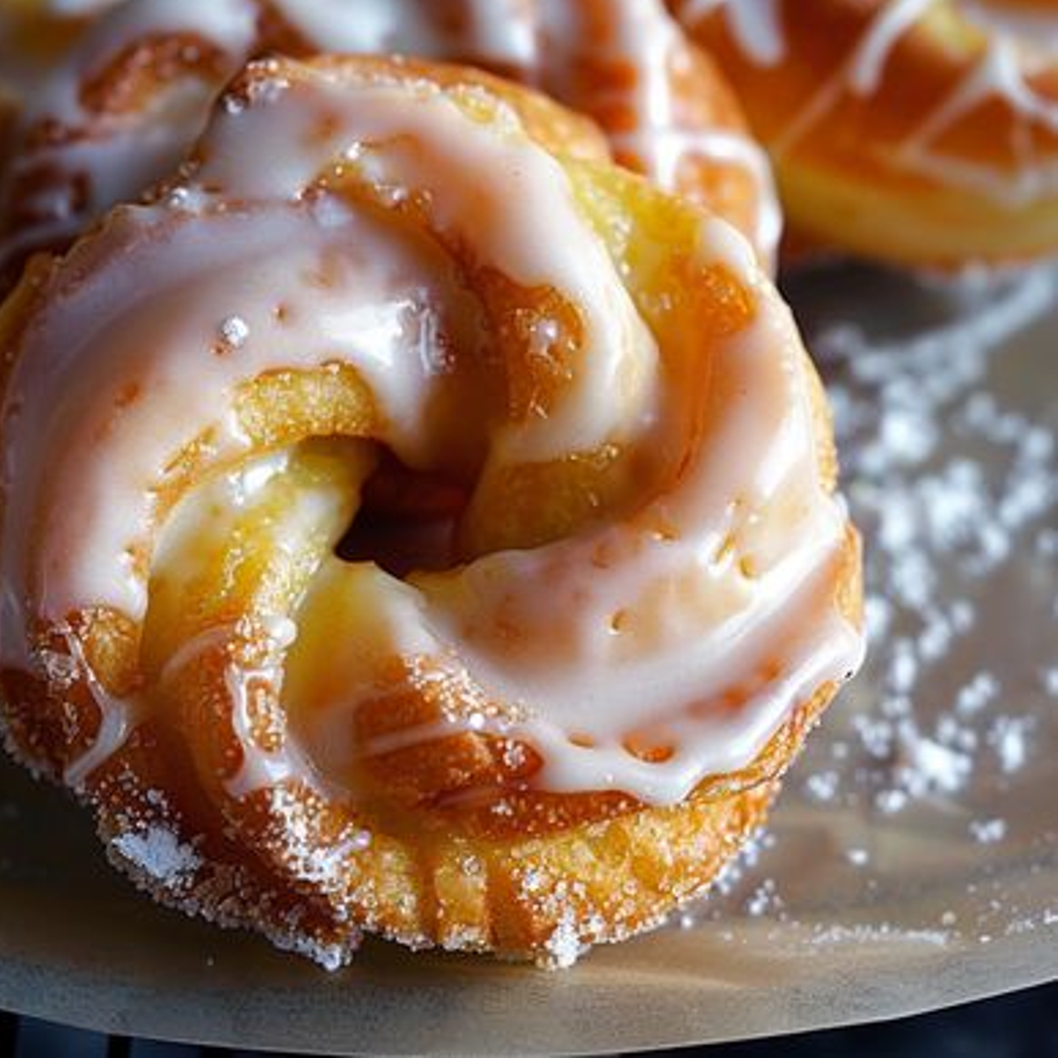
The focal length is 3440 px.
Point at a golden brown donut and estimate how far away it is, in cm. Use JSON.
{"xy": [529, 591], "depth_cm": 30.4}
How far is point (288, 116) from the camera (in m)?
0.32
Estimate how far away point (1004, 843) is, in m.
0.34
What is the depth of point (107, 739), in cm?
30.2
